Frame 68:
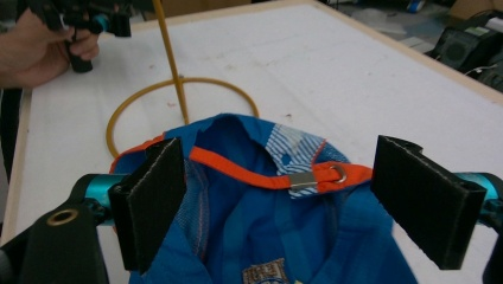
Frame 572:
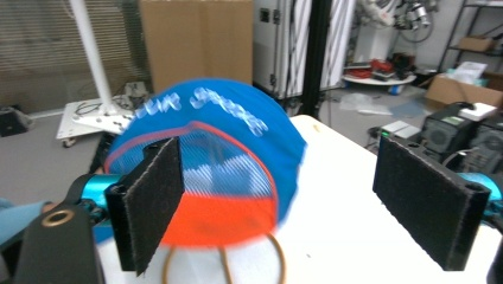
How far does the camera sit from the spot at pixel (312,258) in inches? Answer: 13.9 inches
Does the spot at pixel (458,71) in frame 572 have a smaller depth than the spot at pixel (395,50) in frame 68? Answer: no
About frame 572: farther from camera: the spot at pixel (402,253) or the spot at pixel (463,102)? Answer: the spot at pixel (463,102)
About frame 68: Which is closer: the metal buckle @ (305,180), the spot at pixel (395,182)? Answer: the spot at pixel (395,182)
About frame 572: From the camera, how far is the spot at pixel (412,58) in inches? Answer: 115.3 inches
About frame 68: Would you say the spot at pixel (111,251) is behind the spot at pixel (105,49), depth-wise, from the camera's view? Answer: no
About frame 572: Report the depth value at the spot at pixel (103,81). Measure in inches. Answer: 71.3 inches
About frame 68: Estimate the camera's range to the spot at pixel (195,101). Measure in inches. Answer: 12.2 inches
